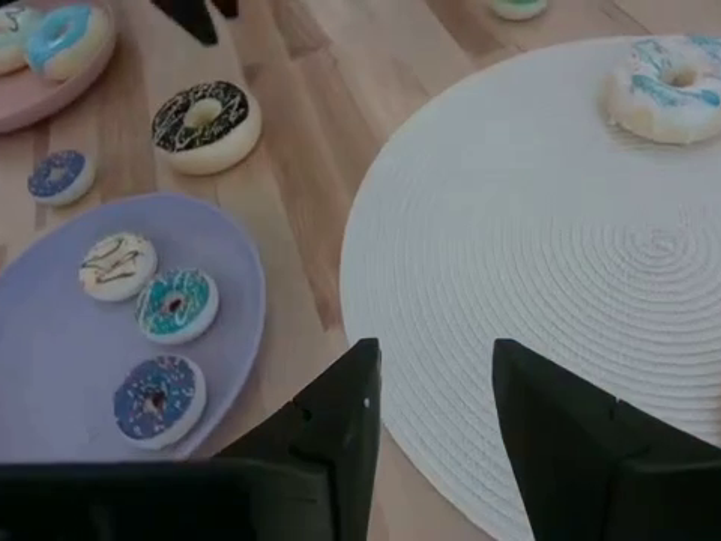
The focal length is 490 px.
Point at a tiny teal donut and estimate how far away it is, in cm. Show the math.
Location: (176, 305)
Opposite edges: (137, 306), (217, 306)
Span in pixels = 217 − 137 = 80 px
True span ≈ 4.9 cm
Depth = focal length × true span ÷ span in pixels = 490 × 4.9 ÷ 80 = 30.0 cm
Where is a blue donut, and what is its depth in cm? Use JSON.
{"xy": [159, 391], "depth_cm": 26.1}
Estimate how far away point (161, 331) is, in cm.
28.0
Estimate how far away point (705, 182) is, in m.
0.29
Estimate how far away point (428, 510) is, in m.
0.23
